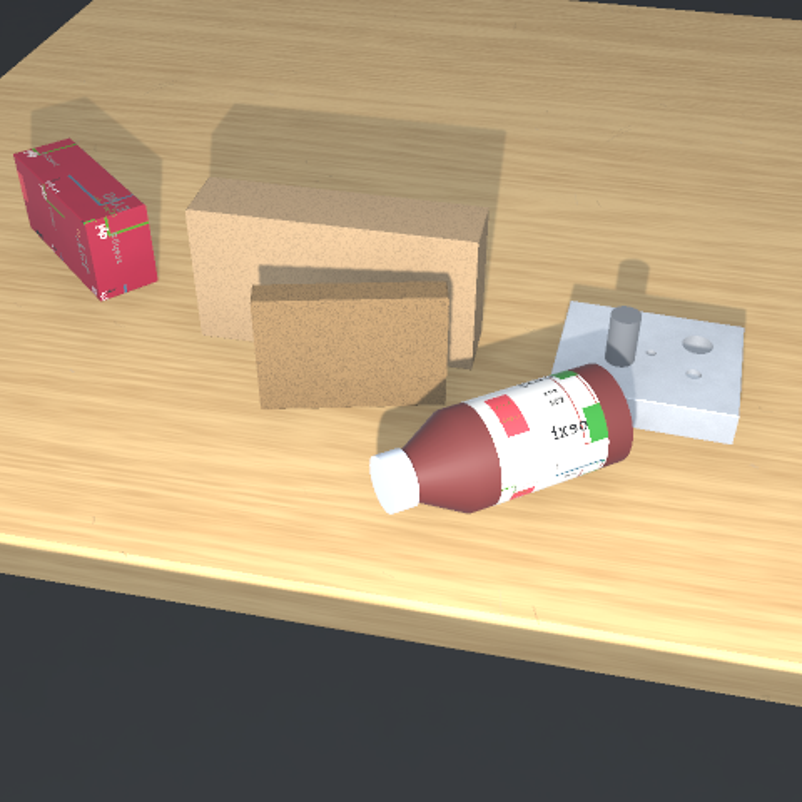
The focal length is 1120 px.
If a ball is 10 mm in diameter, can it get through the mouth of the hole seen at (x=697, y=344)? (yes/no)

Yes

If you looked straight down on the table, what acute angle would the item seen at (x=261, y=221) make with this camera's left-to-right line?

~12 deg

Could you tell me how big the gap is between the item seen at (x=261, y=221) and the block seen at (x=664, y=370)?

~48 mm

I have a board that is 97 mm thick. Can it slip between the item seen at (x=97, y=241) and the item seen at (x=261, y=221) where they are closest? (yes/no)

No

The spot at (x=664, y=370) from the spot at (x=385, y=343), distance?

~160 mm

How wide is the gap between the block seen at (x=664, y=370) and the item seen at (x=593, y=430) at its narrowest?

~5 mm

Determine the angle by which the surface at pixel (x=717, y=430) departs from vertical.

~0 deg

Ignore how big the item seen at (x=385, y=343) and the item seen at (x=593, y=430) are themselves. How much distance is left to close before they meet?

~42 mm

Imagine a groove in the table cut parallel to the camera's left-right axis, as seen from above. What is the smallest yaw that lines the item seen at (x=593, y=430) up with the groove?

~25 deg

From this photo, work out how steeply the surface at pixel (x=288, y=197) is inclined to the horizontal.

~0 deg

